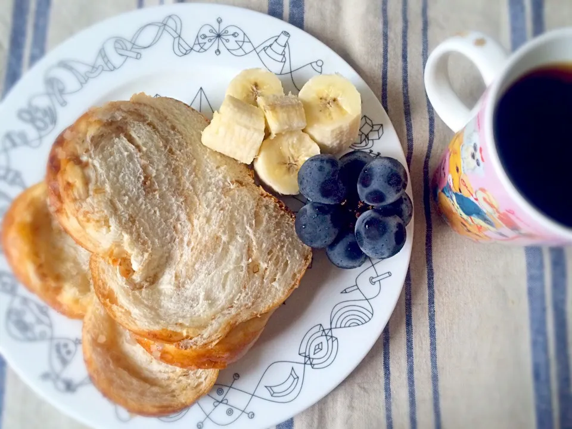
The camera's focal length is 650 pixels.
How wide should I open the fingers to get around the dark blue grape at pixel column 379, row 235, in inches? Round it.
Answer:
roughly 1 inch
Compute the real length of the toasted bread slice at pixel column 74, row 280. [inches] Round it.
Answer:
roughly 6 inches
I'd like to know the width of the banana slice at pixel column 331, row 112. [inches] Round it.
Answer:
roughly 1 inch
What's the straight distance from the sliced bread at pixel column 171, row 223 over to the dark blue grape at pixel column 379, row 235, in inches? Round it.
Answer:
roughly 4 inches
